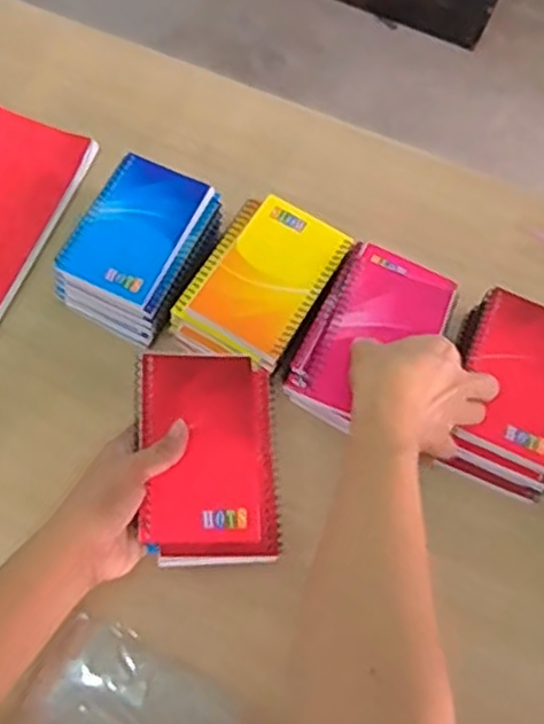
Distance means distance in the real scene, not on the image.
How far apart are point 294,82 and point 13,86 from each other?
5.948 ft

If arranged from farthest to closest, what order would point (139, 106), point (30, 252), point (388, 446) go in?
point (139, 106)
point (30, 252)
point (388, 446)

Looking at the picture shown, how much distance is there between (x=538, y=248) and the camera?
2.511 ft

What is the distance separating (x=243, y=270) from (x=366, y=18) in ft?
6.29

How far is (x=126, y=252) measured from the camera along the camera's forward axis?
629 mm

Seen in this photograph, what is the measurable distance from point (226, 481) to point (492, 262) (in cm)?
36.6

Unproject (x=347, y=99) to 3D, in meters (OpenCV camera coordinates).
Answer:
(0.237, -0.834, 2.431)

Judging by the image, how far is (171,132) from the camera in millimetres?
741

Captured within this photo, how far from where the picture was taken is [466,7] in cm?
211.6

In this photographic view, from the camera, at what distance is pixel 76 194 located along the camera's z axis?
70.0 cm

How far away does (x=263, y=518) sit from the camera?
54.0 cm

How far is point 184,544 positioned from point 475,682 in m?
0.22

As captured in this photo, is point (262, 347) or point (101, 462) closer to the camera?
point (101, 462)

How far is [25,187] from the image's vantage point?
0.68 metres

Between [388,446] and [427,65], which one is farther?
[427,65]

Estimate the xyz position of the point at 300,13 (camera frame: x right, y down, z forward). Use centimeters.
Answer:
(8.7, -107.3, 232.4)

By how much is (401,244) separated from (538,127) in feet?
5.49

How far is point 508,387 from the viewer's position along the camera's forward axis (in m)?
0.62

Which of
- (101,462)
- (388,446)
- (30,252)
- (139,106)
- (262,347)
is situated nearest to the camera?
(388,446)

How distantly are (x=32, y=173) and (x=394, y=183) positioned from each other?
0.35 m

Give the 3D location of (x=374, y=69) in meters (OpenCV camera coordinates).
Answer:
(0.313, -0.897, 2.351)

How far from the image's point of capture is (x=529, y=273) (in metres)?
0.75

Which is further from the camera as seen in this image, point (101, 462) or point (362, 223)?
point (362, 223)
